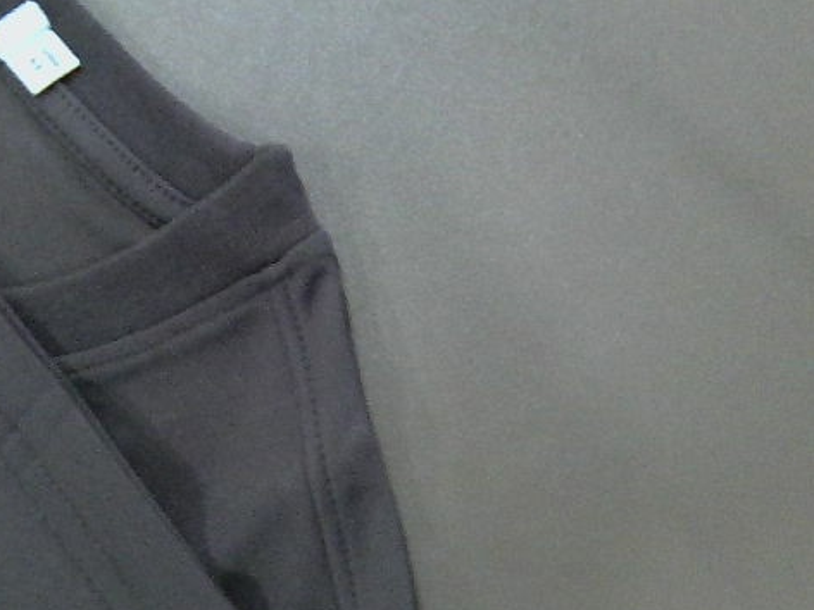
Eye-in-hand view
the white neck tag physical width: 1.3 cm.
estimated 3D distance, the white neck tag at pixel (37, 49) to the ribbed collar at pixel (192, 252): 5.6 cm.
